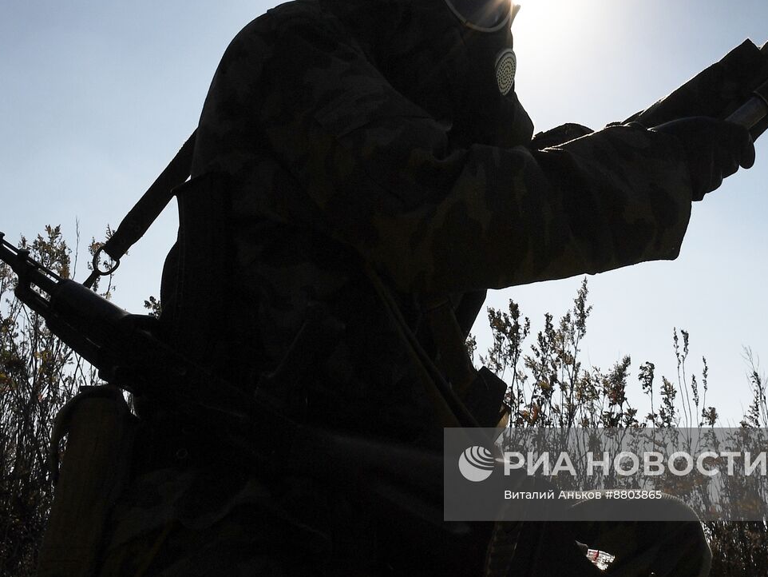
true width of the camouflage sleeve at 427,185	17.3 centimeters.
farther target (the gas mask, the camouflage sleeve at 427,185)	The gas mask.
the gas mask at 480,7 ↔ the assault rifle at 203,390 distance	60.4 centimeters.
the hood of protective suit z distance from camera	122.7 centimeters.
